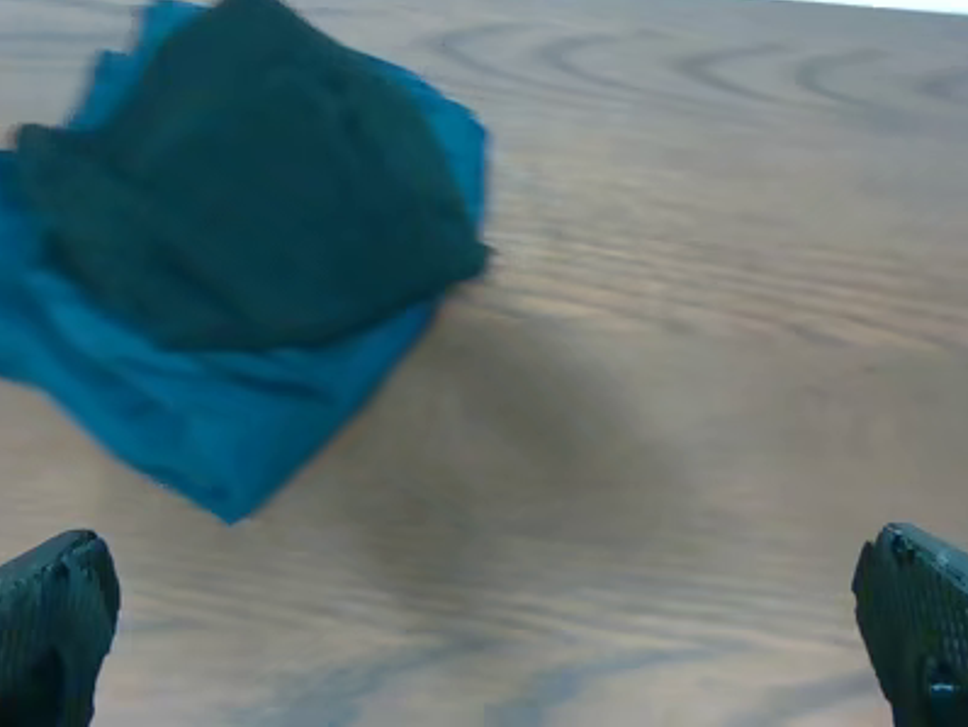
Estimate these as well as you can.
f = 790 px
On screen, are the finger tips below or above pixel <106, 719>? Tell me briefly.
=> In the frame, the finger tips are above pixel <106, 719>.
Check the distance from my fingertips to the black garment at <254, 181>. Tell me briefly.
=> My estimate: 35.5 cm.
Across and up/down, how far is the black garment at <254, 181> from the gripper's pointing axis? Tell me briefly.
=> Go 12.4 cm to the left and 5.9 cm down.
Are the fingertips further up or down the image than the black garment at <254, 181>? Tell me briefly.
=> In the image, the fingertips appear further down.
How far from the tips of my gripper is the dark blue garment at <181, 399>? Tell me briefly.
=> Roughly 31.3 cm.
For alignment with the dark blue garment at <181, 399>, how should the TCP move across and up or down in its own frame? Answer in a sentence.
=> The gripper should go 14.6 cm to the left and 13.8 cm down.
